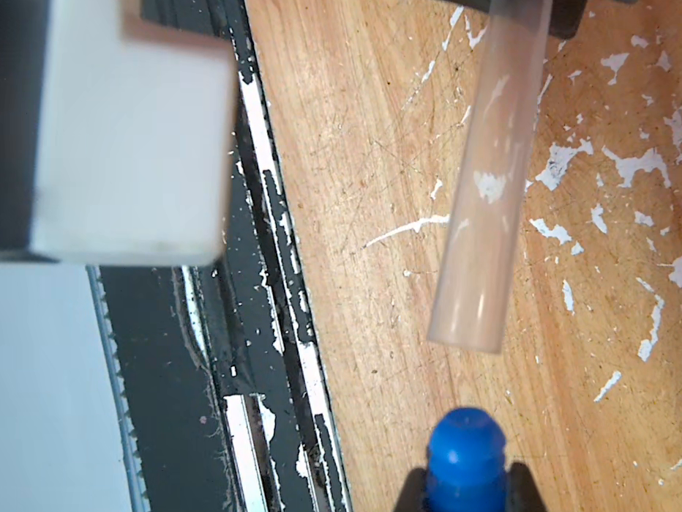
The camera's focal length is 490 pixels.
[request] What is the depth value of the surface at (328,25) in mm?
[reply] 271 millimetres.
[request] What depth does the camera see the surface at (39,409) at in mm?
[reply] 353 millimetres.
[request] Please identify which of the surface at (396,108) and the surface at (214,138) is nearest the camera.
[reply] The surface at (214,138).
[request] From where the camera is, is the surface at (152,107) the more distant one compared to the surface at (588,507)? (Y/N)
[reply] N.
[request] Where along the depth axis is the surface at (679,301), counting from the camera in mm?
[reply] 215 millimetres.
[request] Distance, the surface at (588,507) to the surface at (39,409) in mm?
[reply] 318 millimetres.
